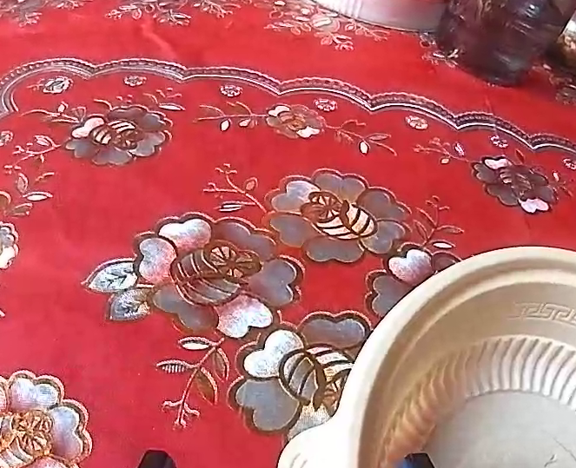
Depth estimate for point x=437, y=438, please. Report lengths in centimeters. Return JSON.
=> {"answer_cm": 16.0}
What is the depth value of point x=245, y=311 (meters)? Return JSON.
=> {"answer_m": 0.189}
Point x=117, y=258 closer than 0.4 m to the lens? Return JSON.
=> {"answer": true}
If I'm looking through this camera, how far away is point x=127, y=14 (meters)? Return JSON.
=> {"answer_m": 0.322}
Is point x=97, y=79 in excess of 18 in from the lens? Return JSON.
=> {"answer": false}
